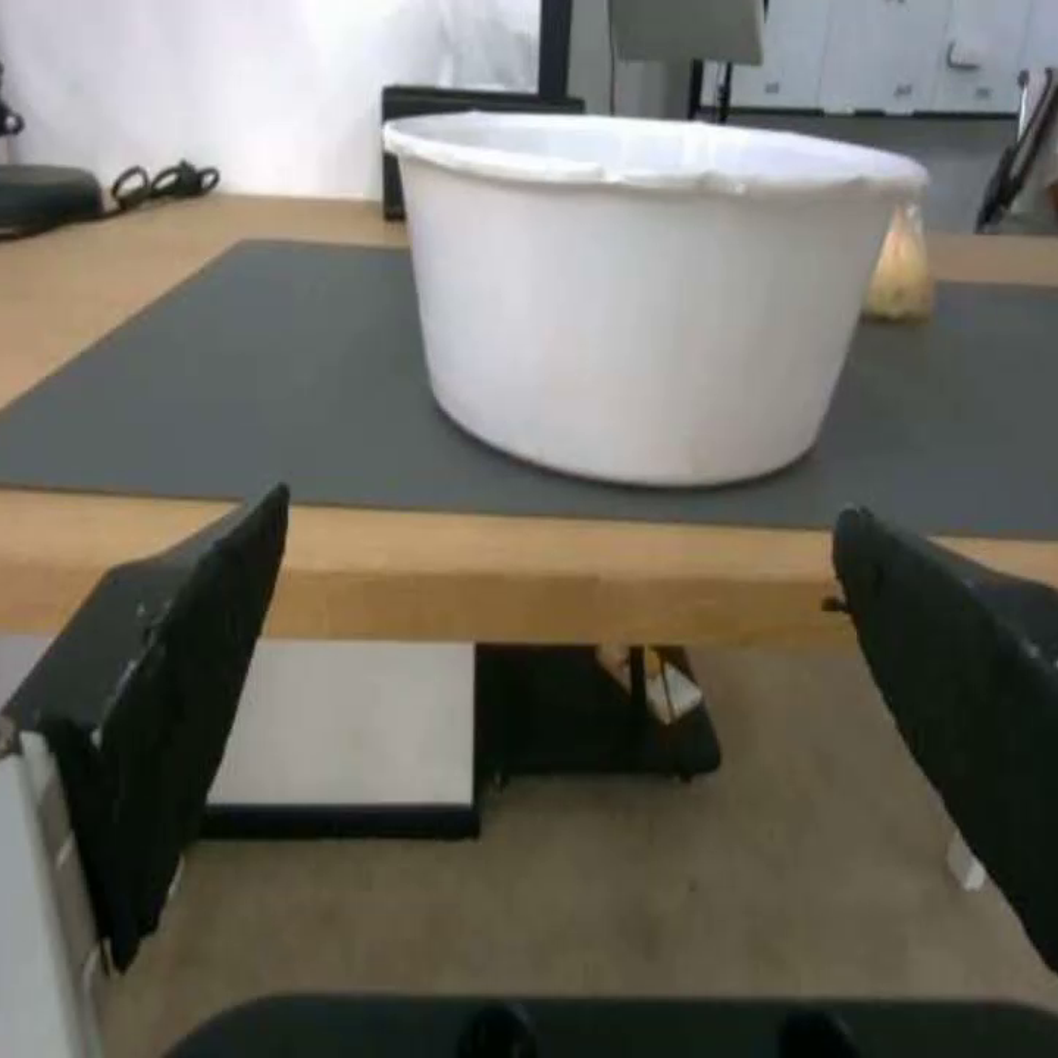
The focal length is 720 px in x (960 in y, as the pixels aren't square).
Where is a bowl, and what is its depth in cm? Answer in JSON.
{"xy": [660, 296], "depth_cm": 25.3}
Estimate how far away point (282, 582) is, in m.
0.256
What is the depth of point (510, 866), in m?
1.157
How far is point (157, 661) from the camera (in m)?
0.088
